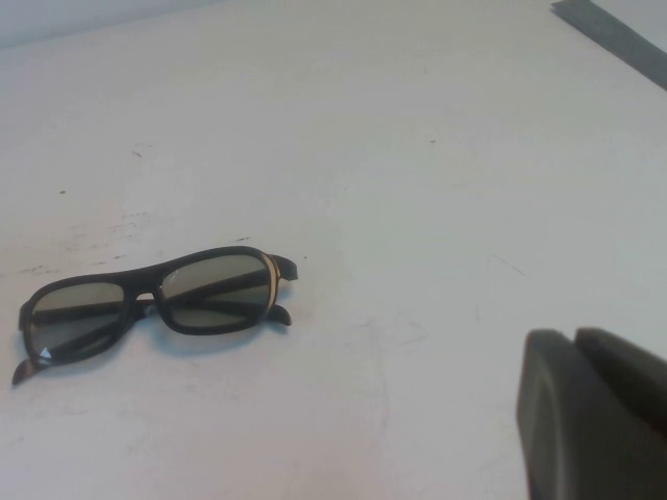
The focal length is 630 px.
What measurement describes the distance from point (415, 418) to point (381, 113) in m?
0.272

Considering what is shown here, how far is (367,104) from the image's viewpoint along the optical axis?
1.651ft

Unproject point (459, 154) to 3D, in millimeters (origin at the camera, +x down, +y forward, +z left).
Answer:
(-76, 441, -89)

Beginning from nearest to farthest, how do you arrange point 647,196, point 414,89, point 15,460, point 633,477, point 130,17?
point 633,477 < point 15,460 < point 647,196 < point 414,89 < point 130,17

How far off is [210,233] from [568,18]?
0.381 meters

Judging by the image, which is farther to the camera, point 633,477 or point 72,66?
point 72,66

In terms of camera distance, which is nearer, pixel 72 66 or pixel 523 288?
pixel 523 288

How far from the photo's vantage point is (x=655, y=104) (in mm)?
450

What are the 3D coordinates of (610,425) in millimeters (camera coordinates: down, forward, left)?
(21, 84, -36)

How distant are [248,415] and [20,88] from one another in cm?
47.0

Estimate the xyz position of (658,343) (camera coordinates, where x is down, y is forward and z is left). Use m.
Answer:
(0.039, 0.311, -0.159)

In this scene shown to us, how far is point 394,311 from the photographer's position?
0.347m

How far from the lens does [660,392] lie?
0.092 m

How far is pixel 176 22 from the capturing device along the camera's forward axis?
2.189ft

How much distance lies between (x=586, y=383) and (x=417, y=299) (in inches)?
10.16

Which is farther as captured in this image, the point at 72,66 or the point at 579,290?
the point at 72,66

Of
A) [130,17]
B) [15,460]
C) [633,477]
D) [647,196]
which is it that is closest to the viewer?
[633,477]

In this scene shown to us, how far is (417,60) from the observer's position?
541 mm

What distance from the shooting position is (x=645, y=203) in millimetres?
381

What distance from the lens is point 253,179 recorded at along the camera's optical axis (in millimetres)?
451

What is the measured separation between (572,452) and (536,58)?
49.5 centimetres

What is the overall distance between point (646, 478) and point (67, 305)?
0.346 meters

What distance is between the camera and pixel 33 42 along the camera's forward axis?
0.666m
